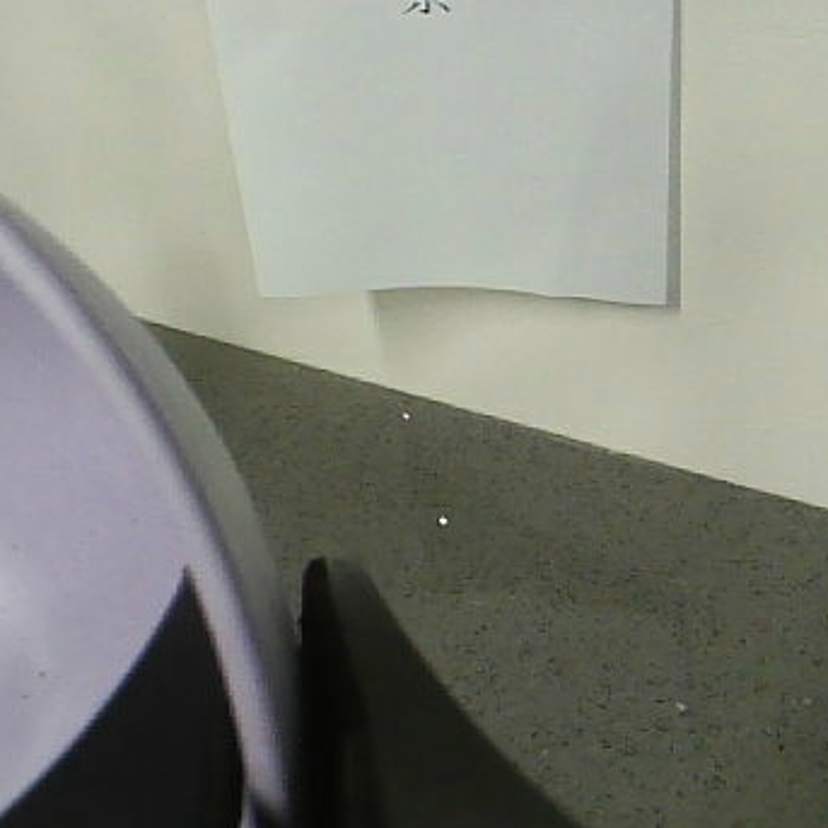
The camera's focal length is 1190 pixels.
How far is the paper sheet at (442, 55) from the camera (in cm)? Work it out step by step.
Real size ≈ 20.7 cm
Opposite edges: (218, 55), (672, 55)
Size in the image = 672 - 218 = 454 px
Distance from the camera = focal length × real size / size in the image = 1190 × 20.7 / 454 = 54.3 cm
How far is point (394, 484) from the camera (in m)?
0.678
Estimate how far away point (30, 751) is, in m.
0.153
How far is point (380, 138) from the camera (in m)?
0.581
